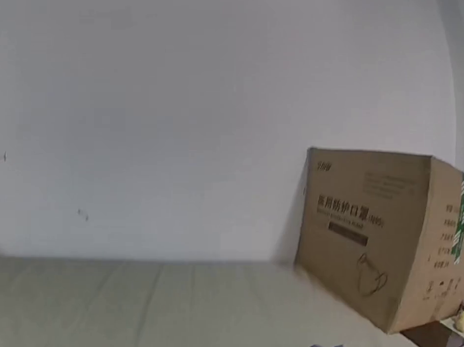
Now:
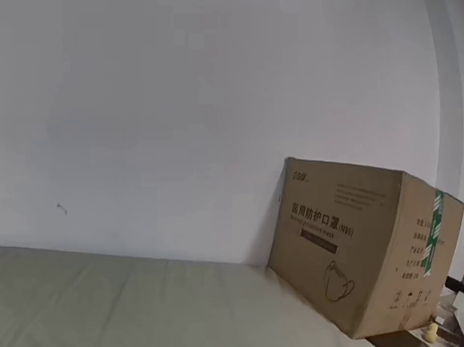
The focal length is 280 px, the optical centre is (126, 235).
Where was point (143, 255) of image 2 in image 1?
[168, 258]
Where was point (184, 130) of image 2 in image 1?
[203, 126]
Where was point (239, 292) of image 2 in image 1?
[270, 291]
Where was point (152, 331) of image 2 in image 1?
[186, 338]
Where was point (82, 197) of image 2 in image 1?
[103, 202]
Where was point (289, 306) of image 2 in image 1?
[322, 303]
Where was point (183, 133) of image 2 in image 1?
[203, 130]
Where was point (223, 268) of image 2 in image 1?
[251, 266]
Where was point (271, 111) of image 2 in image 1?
[289, 102]
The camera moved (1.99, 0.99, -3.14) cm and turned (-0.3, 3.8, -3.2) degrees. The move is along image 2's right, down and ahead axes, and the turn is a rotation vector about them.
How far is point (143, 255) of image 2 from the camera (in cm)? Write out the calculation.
In image 1: (168, 258)
Lens distortion: small
With the camera's turn undone = (168, 258) rotated by (0.3, -3.8, 3.2) degrees = (148, 258)
Shift in x = 148 − 143 = 5 px, too small to triangulate
Depth ≈ 115.2 cm
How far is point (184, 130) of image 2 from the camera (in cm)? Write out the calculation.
In image 1: (203, 126)
Lens distortion: too large to triangulate
Depth ≈ 101.9 cm
